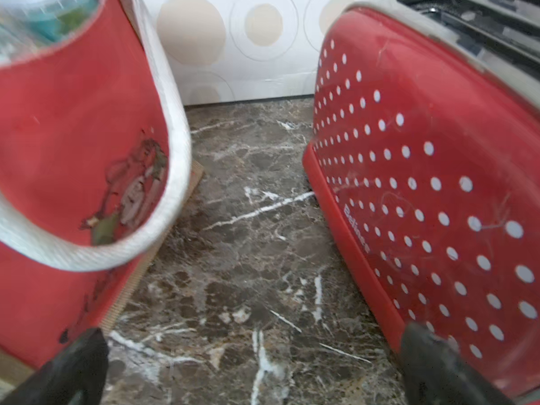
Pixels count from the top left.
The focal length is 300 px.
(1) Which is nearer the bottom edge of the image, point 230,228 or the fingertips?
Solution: the fingertips
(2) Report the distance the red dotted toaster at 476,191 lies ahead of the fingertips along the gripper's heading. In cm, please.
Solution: about 5.1 cm
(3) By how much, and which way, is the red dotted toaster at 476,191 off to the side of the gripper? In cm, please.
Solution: right by 9.7 cm
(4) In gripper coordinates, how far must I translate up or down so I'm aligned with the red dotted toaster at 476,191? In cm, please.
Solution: up by 2.1 cm
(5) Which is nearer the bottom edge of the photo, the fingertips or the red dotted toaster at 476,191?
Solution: the fingertips
